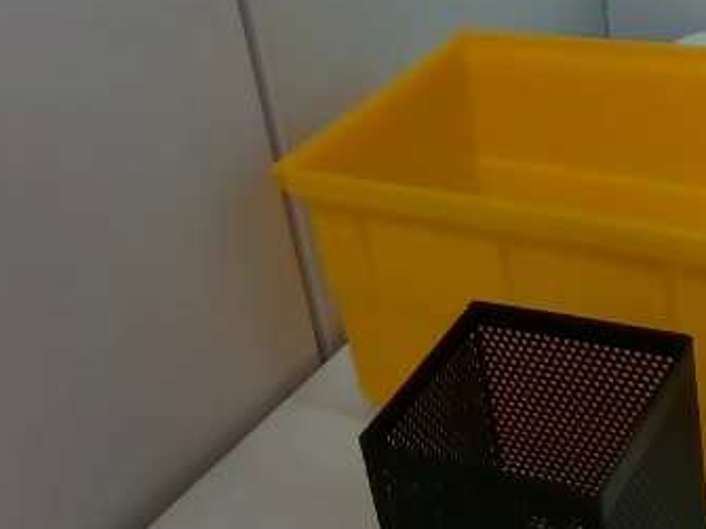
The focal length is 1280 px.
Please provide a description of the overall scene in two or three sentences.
A large yellow plastic bin and a smaller black mesh container with an open top stand on a white surface. Behind and to the left of them are plain, light grey panels with a narrow vertical strip between them.
Camera distance of the point at 624,256, in cm? No need to be exact. Number only.
41
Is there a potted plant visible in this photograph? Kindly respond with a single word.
No
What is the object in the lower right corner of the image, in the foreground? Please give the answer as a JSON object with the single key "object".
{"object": "black mesh container"}
